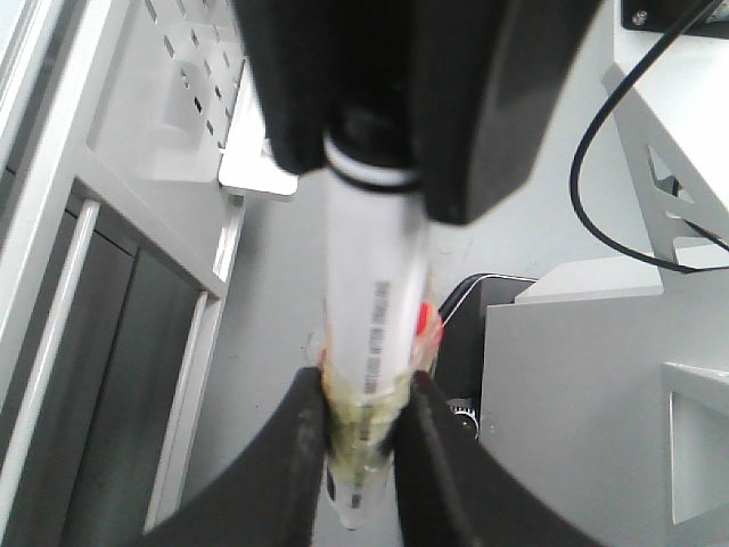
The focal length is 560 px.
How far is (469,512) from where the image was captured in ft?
0.22

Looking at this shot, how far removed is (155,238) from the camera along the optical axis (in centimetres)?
43.4

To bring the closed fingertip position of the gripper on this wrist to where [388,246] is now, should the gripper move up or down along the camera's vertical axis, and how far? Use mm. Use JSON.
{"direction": "up", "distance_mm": 34}

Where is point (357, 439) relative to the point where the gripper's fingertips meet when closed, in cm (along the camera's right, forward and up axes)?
(-0.1, -0.9, -0.3)

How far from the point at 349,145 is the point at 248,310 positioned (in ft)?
3.41

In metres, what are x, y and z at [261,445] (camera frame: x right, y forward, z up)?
(-0.015, 0.082, -0.028)

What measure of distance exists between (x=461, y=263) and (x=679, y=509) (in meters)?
0.64

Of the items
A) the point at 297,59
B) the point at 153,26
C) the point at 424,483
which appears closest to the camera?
the point at 297,59

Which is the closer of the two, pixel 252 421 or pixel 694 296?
pixel 694 296

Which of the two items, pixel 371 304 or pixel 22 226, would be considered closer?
pixel 371 304

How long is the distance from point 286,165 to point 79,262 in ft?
1.01

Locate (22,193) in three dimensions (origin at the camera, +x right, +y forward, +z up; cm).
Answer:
(-17.3, 28.5, 2.9)

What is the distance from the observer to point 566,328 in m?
0.65

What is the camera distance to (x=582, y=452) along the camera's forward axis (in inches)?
23.52

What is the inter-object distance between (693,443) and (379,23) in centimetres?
51.8

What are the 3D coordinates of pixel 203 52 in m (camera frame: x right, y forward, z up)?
(-0.146, 0.512, 0.179)

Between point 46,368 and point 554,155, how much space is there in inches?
40.51

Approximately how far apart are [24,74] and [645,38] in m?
0.36

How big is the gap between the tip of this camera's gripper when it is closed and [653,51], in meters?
0.27

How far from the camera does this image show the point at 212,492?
2.79 inches

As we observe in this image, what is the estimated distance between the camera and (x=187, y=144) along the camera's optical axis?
50.0 cm

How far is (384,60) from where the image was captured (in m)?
0.06

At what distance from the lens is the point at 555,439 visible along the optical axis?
2.124 feet

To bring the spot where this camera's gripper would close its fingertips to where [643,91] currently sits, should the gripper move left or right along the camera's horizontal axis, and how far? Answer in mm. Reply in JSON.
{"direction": "right", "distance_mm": 184}

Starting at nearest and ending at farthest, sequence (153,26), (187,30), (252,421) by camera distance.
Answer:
(153,26) < (187,30) < (252,421)

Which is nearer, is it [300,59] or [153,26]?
[300,59]

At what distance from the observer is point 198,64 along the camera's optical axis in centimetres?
50.3
